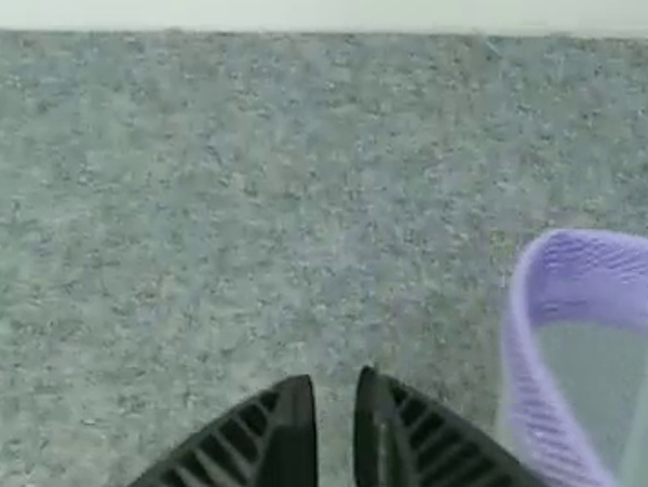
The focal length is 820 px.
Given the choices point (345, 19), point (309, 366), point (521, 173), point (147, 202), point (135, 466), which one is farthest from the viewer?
point (345, 19)

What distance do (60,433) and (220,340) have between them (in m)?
0.070

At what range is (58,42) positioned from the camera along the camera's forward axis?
42.6 cm

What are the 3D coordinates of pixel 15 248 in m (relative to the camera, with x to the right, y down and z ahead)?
(-0.131, 0.002, 0.357)

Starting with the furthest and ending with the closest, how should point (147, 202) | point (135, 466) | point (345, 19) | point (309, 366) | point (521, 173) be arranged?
1. point (345, 19)
2. point (521, 173)
3. point (147, 202)
4. point (309, 366)
5. point (135, 466)

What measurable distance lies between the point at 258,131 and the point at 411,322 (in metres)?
0.124

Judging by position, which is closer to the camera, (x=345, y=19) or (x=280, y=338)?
(x=280, y=338)

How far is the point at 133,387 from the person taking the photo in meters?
0.326

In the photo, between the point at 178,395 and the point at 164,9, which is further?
the point at 164,9

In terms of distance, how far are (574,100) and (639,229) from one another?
0.086m

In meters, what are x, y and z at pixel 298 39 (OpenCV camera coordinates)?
(-0.013, -0.110, 0.445)

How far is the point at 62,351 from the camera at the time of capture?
13.08 inches

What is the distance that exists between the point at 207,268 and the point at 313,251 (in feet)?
0.155

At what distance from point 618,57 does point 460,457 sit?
0.411m

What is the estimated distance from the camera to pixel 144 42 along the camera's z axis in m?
0.432

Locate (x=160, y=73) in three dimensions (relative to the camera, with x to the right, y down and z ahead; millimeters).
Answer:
(-82, -85, 420)

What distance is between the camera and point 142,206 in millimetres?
374

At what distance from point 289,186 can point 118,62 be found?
0.369 feet

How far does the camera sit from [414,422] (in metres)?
0.113

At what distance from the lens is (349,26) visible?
0.453 meters

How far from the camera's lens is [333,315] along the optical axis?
35.2 cm

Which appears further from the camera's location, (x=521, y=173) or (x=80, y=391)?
(x=521, y=173)

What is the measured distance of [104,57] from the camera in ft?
1.388
